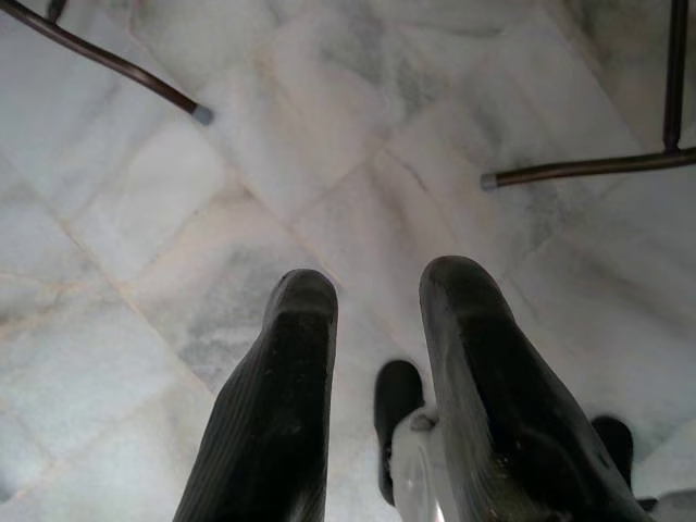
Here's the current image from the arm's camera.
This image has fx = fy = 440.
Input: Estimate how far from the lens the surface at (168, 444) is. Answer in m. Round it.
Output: 0.64m
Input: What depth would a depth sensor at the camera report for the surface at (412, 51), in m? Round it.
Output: 0.73m
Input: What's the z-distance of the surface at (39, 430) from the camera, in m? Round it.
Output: 0.65m
